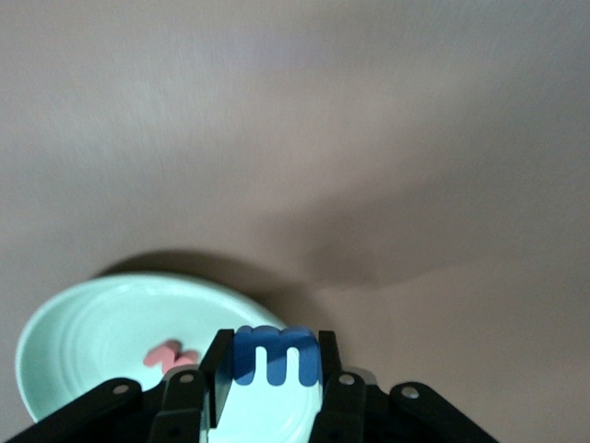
i need the depth for point column 452, row 256
Report lengths in centimetres. A rough figure will do. Format: JSON
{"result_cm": 20}
How far away does point column 70, row 221 sit from the point where this was shot? Report lengths in centimetres. A rough figure will do. Format: JSON
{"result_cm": 21}
How far does the camera sit from point column 550, row 79? Report lengths in centimetres. A rough figure will do. Format: JSON
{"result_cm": 16}
Tell me the distance from the camera to point column 536, row 288. Report lengths in centimetres. A rough figure will do. Format: JSON
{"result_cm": 21}
distance from camera to point column 305, row 383? Report lengths in centimetres. A rough figure will do. Format: JSON
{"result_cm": 15}
How far does the camera sit from point column 511, row 377? Report lengths in centimetres. A rough figure will do. Format: JSON
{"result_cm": 23}
